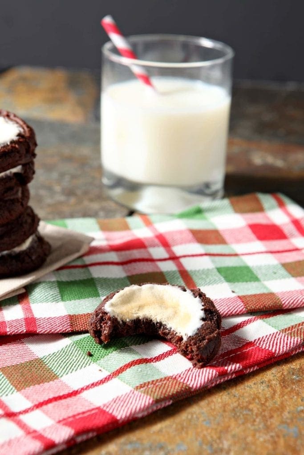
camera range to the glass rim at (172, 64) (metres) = 0.55
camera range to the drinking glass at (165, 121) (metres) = 0.56
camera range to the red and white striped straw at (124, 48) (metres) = 0.57
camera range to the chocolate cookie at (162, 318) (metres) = 0.45
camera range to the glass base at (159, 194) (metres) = 0.58
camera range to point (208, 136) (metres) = 0.57
